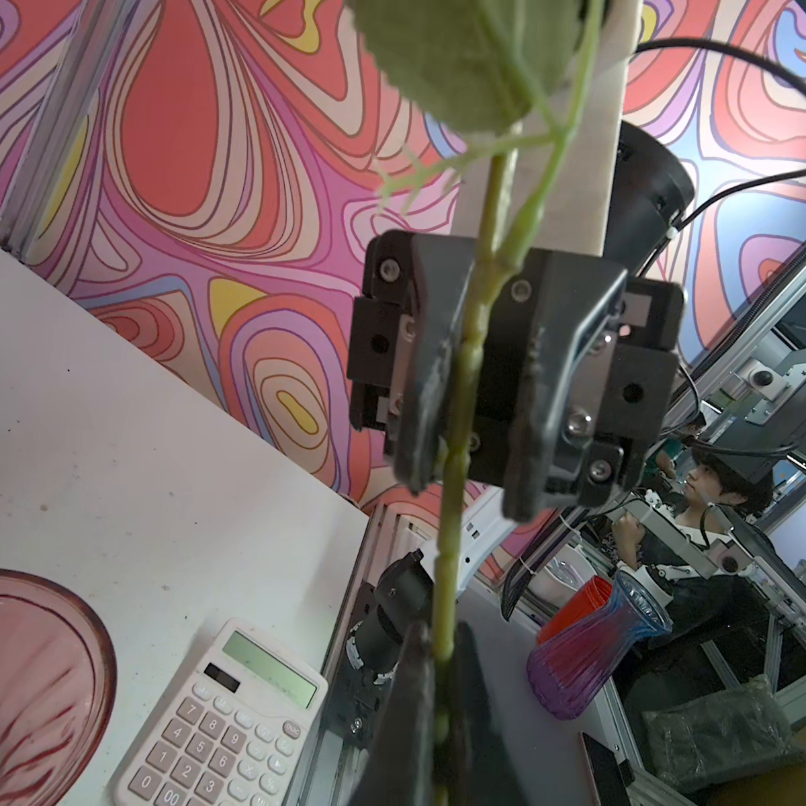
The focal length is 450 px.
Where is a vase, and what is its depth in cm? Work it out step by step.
Position in the image: (571, 664)
Edges: (538, 698), (650, 595)
Size in the image = sqrt((650 - 538)^2 + (698 - 595)^2) = 152 px
Actual size ≈ 23.3 cm
Depth = focal length * actual size / size in the image = 450 * 23.3 / 152 = 69.0 cm
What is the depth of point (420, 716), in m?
0.070
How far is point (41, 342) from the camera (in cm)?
59.5
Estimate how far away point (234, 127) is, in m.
0.681
